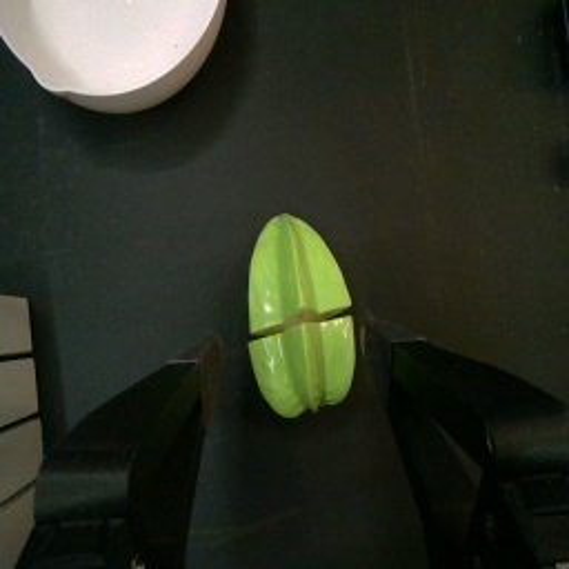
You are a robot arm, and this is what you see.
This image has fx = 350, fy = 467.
Am I right that the starfruit is wider than 4 cm?
Yep.

Tell me the distance from the viewpoint to the starfruit. Measure in centimeters. Tell me briefly.
Approximately 15.6 cm.

